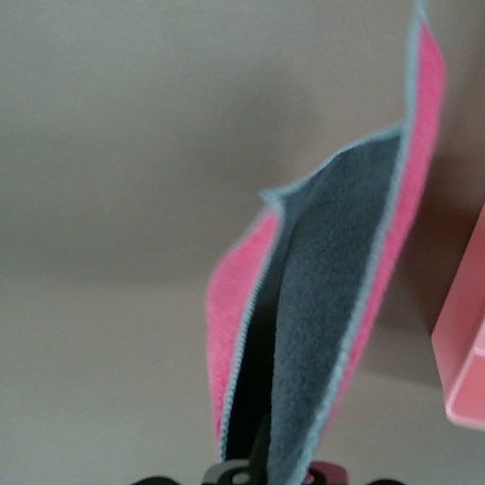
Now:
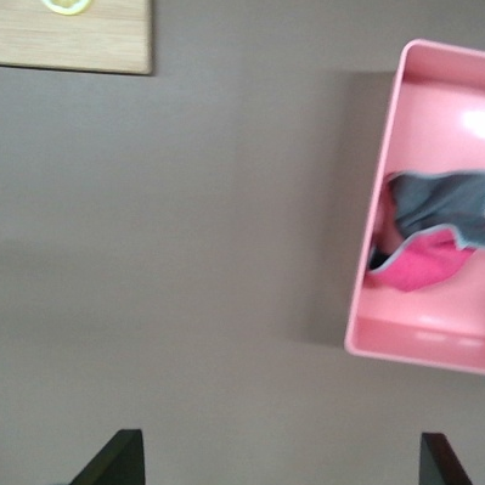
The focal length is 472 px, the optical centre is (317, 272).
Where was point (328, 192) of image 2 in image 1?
[429, 176]
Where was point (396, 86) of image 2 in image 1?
out of view
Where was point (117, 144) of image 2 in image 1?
[117, 70]
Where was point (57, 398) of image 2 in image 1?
[24, 414]
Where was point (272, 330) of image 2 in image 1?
hidden
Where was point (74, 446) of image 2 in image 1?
[47, 471]
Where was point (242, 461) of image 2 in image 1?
out of view
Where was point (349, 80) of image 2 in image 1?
out of view
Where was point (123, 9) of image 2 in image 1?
out of view
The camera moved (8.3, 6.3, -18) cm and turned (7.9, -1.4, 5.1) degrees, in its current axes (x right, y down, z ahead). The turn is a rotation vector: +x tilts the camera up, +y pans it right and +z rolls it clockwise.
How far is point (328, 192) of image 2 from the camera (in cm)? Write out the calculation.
Same point in image 1: (429, 176)
Lens distortion: small
Without the rotation = (429, 176) rotated by (-7.9, 1.4, -5.1) degrees = (433, 232)
Parallax in x = 433 − 328 = 105 px
Pixels from centre = 433 − 317 = 116 px
Depth = (focal length × move right − pixels from centre × move ahead) ÷ parallax = (472 × 8.3 − 116 × (-18)) ÷ 105 = (3917.6 − (-2088)) ÷ 105 = 6005.6 ÷ 105 = 57.2 cm
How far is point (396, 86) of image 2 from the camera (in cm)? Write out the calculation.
Same point in image 1: out of view, so can't triangulate
Estimated depth ≈ 45.2 cm
